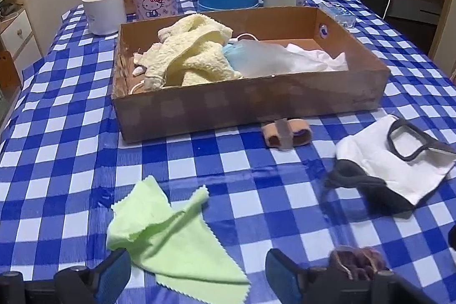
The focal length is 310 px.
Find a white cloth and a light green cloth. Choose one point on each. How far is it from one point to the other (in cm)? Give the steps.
White cloth: at (416, 178), depth ≈ 27.3 cm
Light green cloth: at (168, 242), depth ≈ 26.0 cm
Gap in the image plane ≈ 26.3 cm
Depth gap = 27.3 − 26.0 = 1.3 cm
Distance = √(gap in the image plane² + depth gap²) = √(26.3² + 1.3²) = 26.3 cm
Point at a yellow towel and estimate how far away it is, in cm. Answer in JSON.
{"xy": [187, 56], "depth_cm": 32.9}
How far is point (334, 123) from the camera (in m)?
0.36
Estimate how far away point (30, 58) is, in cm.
115.4
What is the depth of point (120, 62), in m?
0.37
